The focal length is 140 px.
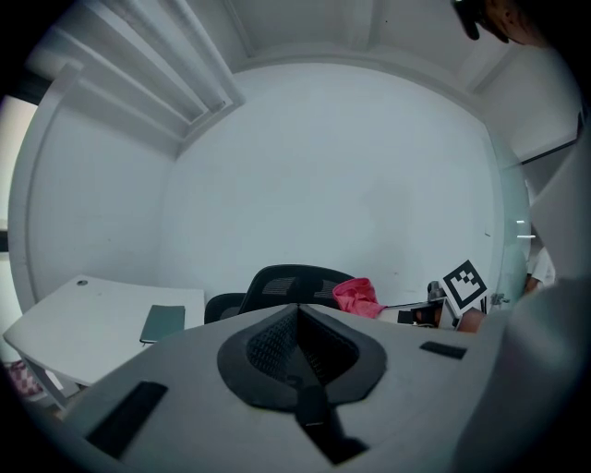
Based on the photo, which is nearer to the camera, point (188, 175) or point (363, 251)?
point (363, 251)

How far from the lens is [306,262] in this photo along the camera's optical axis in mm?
653

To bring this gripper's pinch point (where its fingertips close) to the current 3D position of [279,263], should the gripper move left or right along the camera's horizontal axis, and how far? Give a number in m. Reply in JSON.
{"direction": "left", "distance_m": 0.094}

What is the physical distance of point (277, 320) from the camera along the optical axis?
0.261 ft

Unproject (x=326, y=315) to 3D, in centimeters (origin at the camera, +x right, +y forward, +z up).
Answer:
(2.0, 8.7, -5.5)

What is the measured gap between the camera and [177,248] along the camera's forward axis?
779mm

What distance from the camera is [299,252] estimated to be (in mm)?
659

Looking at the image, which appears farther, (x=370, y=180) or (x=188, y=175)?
(x=188, y=175)

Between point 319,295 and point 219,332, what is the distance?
1.040 feet

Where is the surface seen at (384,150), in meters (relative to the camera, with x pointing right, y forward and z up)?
(0.465, 0.599, 0.455)

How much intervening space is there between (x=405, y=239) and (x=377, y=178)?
33.3 centimetres

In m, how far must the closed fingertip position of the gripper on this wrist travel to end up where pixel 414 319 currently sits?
0.185

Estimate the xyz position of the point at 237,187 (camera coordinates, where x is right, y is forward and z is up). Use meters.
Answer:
(-0.327, 0.715, 0.264)

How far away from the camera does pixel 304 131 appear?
26.18 inches

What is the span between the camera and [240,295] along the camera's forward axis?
13.97 inches

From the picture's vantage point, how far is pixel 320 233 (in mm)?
646

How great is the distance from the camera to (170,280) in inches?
31.10

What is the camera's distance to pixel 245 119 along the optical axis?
0.724 m

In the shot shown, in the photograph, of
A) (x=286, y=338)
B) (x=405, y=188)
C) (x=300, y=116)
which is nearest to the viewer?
(x=286, y=338)

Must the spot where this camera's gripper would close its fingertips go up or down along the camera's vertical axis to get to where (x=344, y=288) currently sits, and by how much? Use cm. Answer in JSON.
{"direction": "down", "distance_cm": 4.0}

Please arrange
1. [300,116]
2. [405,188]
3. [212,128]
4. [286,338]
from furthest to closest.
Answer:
[212,128], [300,116], [405,188], [286,338]

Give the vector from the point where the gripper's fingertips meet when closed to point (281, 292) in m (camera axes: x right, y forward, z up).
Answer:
(-0.046, 0.208, -0.083)

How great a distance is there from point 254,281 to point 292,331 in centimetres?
21.3

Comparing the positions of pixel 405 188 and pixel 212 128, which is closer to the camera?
pixel 405 188

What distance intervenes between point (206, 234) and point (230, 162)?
0.453 metres

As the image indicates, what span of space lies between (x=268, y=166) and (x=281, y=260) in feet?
1.638

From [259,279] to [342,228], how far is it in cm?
46.7
